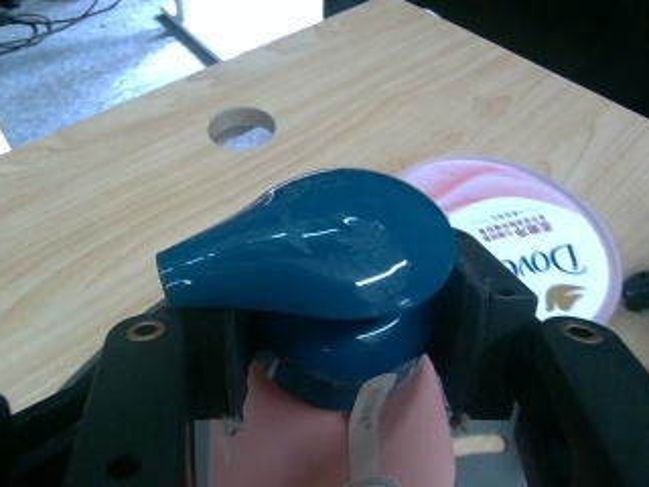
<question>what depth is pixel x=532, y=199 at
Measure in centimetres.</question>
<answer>19.4cm</answer>
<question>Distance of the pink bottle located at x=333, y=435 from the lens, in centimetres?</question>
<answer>8.6cm</answer>
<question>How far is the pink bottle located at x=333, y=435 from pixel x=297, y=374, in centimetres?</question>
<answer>1.4cm</answer>
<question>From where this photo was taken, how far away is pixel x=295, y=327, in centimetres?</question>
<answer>8.3cm</answer>
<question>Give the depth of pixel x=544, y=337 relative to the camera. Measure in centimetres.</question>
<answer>7.1cm</answer>
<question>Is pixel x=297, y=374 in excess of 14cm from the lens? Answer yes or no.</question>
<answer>no</answer>
